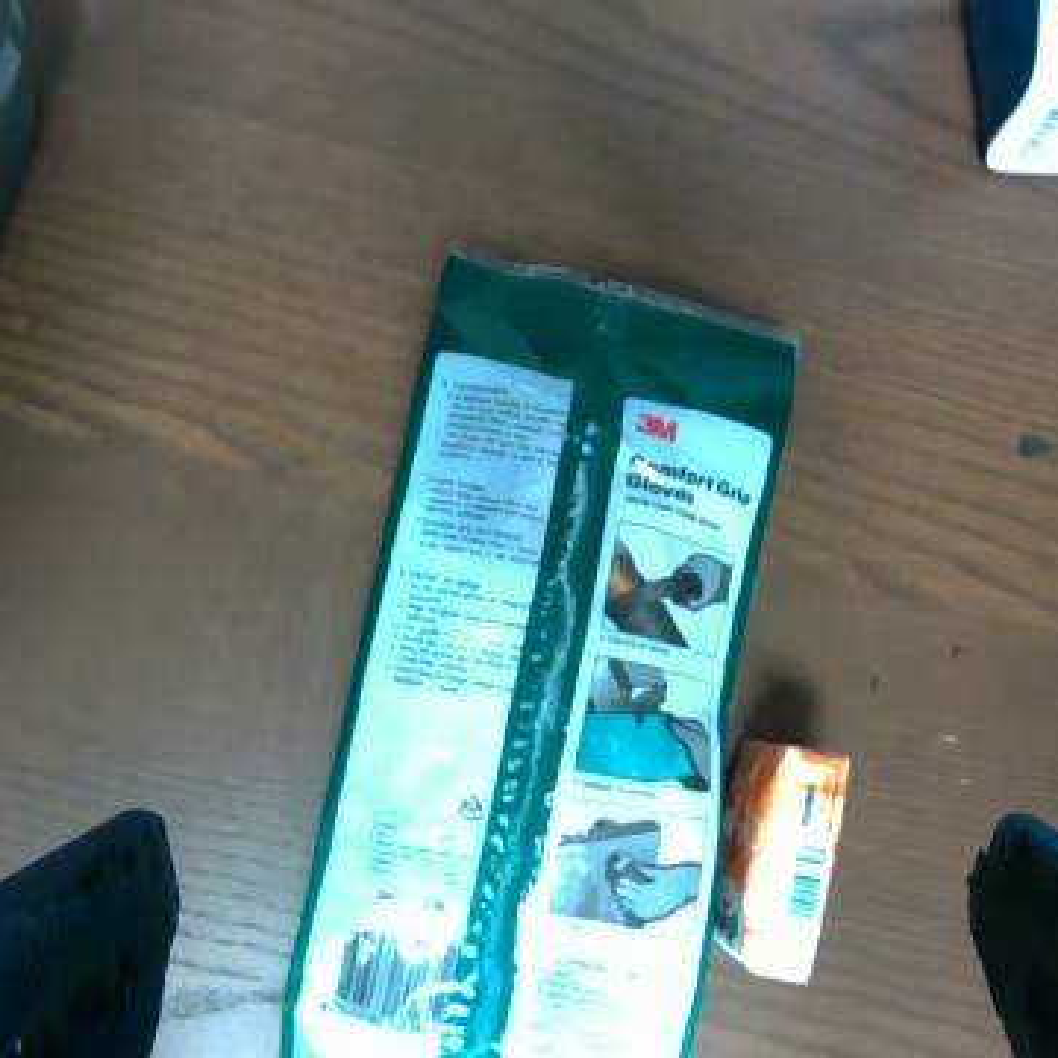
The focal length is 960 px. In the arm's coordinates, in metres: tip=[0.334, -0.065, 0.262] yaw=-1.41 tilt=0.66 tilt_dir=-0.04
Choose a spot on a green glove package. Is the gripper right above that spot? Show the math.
Green glove package: pixel (506, 921)
Spot straight below the gripper: (458, 758)
Gap right in the picture: about 0.018 m
Gap up in the picture: about -0.052 m
Picture right, in the arm's axes = (cos(yaw), sin(yaw)) = (cos(-1.41), sin(-1.41)) = (0.160, -0.987)
Picture up, in the arm's axes = (-sin(yaw), cos(yaw)) = (0.987, 0.160)
Move = gap right * picture right + gap up * picture up = 0.018 * (0.160, -0.987) + (-0.052) * (0.987, 0.160) = (-0.048, -0.026) m
Target = tip + move = (0.334, -0.065) + (-0.048, -0.026) = (0.286, -0.091) m
Distance to move = sqrt((-0.048)^2 + (-0.026)^2) = 0.055 m
Lined up (within 0.02 m)? 0.055 >= 0.02, so no
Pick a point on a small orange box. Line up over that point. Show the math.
Small orange box: pixel (786, 780)
Spot straight below the gripper: (458, 758)
Gap right in the picture: about 0.110 m
Gap up in the picture: about -0.007 m
Picture right, in the arm's axes = (cos(yaw), sin(yaw)) = (cos(-1.41), sin(-1.41)) = (0.160, -0.987)
Picture up, in the arm's axes = (-sin(yaw), cos(yaw)) = (0.987, 0.160)
Move = gap right * picture right + gap up * picture up = 0.110 * (0.160, -0.987) + (-0.007) * (0.987, 0.160) = (0.011, -0.110) m
Target = tip + move = (0.334, -0.065) + (0.011, -0.110) = (0.345, -0.175) m
Distance to move = sqrt(0.011^2 + (-0.110)^2) = 0.111 m
Lined up to begin with (within 0.02 m)? 0.111 >= 0.02, so no
